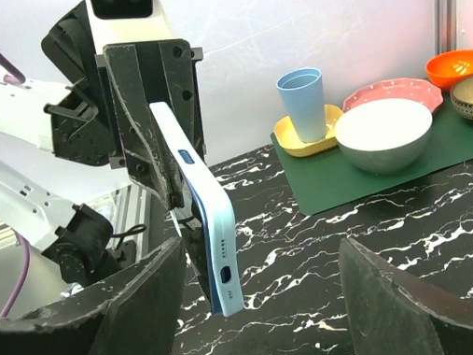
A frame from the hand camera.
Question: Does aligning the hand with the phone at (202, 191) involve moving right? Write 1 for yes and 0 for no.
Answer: 0

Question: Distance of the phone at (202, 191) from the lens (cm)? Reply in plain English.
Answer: The picture puts the phone at (202, 191) at a depth of 16.0 cm.

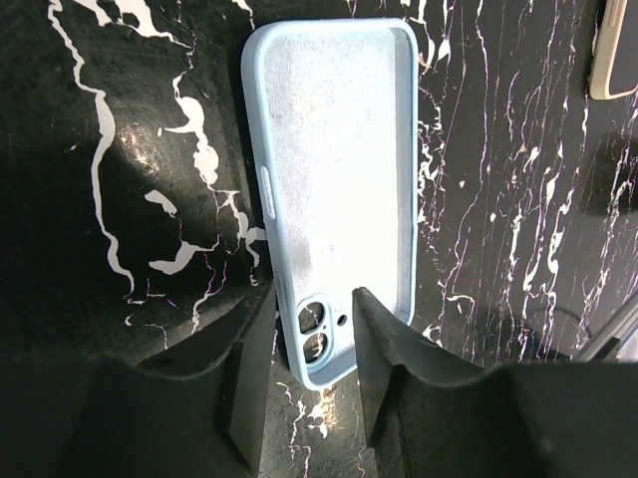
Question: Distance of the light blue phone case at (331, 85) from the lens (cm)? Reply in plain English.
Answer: The picture puts the light blue phone case at (331, 85) at a depth of 14.6 cm.

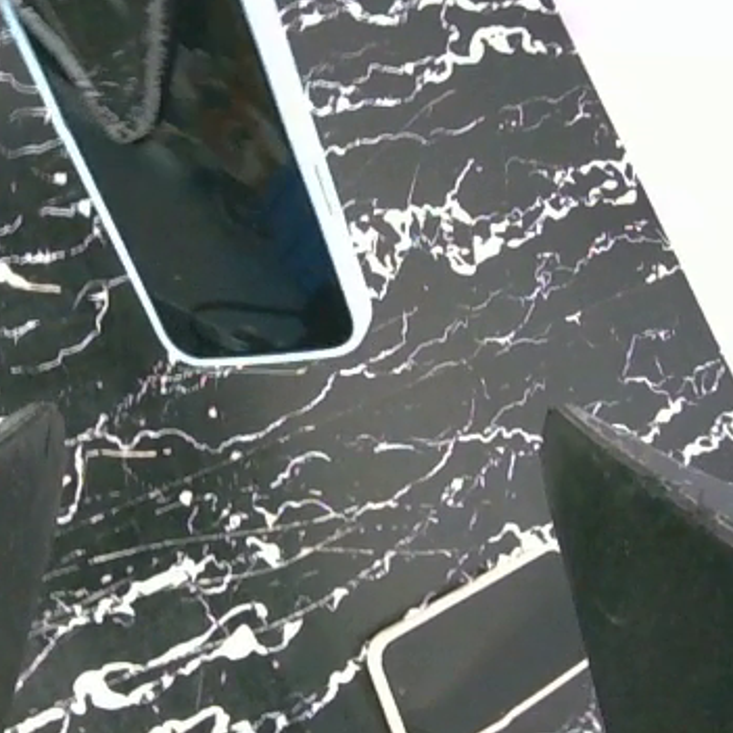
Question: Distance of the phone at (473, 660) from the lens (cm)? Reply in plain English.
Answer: The picture puts the phone at (473, 660) at a depth of 46.7 cm.

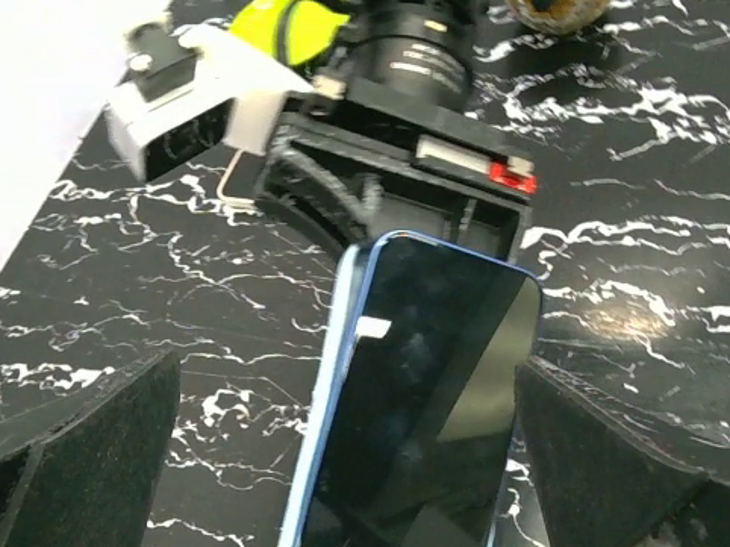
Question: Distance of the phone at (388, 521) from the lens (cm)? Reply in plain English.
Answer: The picture puts the phone at (388, 521) at a depth of 19.8 cm.

